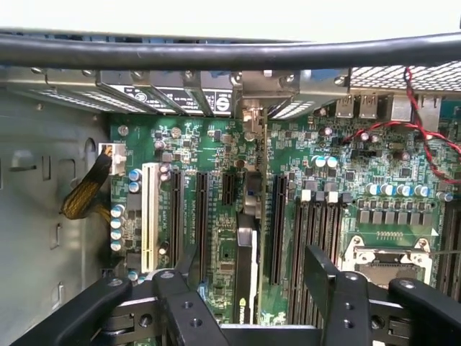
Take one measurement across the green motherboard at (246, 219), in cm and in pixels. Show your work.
Physical size: about 26.4 cm
Opposite edges: (123, 219), (443, 219)
Size in pixels = 443 - 123 = 320 px
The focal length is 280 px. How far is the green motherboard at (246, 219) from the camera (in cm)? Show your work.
Depth = focal length * physical size / size in pixels = 280 * 26.4 / 320 = 23.1 cm
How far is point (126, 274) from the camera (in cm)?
23.0
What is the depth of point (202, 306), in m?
0.080
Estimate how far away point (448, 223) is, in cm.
22.9
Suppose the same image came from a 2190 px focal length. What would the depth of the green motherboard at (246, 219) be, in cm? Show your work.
Depth = focal length * physical size / size in pixels = 2190 * 26.4 / 320 = 180.7 cm
